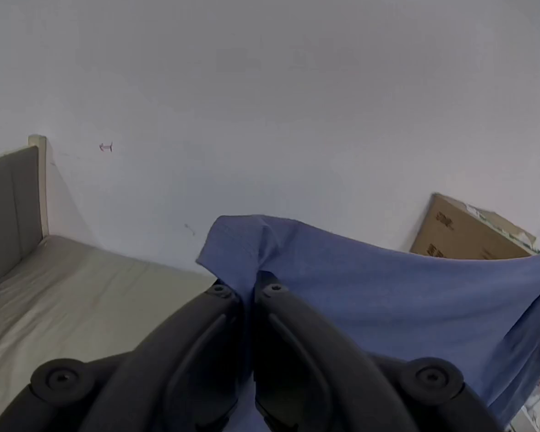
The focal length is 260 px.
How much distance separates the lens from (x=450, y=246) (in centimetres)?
85.6

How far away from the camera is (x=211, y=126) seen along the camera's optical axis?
0.74 m

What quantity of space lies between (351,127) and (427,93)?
1.156 ft

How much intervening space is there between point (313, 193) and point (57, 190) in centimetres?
93.2

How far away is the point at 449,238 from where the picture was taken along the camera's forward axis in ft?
2.83

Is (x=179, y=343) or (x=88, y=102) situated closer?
(x=179, y=343)

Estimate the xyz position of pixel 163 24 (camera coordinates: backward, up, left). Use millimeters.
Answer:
(-578, 559, 311)

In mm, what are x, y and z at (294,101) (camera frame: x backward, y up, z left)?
(-742, 346, -79)

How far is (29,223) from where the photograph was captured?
0.65 meters

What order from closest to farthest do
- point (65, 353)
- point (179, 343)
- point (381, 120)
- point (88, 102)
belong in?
point (179, 343) → point (65, 353) → point (88, 102) → point (381, 120)

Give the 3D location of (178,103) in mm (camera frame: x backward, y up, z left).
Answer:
(-693, 331, 272)

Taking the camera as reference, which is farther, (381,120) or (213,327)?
(381,120)

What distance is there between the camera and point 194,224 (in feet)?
2.85

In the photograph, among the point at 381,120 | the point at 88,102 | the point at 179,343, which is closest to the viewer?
the point at 179,343

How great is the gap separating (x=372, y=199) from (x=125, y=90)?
93.1 centimetres

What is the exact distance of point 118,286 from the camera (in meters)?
0.73

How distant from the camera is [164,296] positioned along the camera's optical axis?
771mm

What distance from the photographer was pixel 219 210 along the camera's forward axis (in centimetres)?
85.8

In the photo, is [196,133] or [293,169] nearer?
[196,133]

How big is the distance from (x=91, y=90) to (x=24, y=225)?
0.52 metres

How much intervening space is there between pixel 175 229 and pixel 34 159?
1.855ft

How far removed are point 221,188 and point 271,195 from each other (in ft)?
0.55

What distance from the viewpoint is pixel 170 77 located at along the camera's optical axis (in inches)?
25.79
